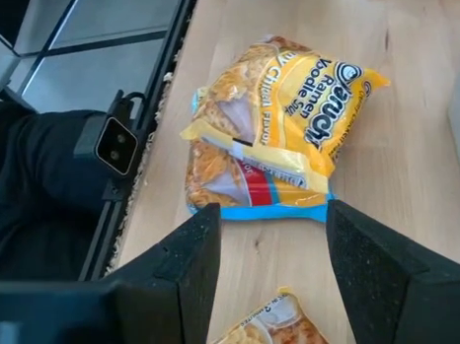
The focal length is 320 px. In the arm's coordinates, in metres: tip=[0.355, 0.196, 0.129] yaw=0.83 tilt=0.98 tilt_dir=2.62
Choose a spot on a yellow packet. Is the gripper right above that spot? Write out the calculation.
Yellow packet: pixel (281, 98)
Where the gripper would land: (317, 300)
Gap right in the image ~ -0.001 m
Gap up in the image ~ 0.121 m
Image right, in the arm's axes = (cos(yaw), sin(yaw)) = (cos(0.83), sin(0.83)) = (0.675, 0.738)
Image up, in the arm's axes = (-sin(yaw), cos(yaw)) = (-0.738, 0.675)
Move = gap right * image right + gap up * image up = -0.001 * (0.675, 0.738) + 0.121 * (-0.738, 0.675) = (-0.090, 0.081) m
Goal = tip + move = (0.355, 0.196) + (-0.090, 0.081) = (0.265, 0.277) m
Distance to move = sqrt((-0.090)**2 + 0.081**2) = 0.121 m
Lined up (within 0.02 m)? 0.121 >= 0.02, so no
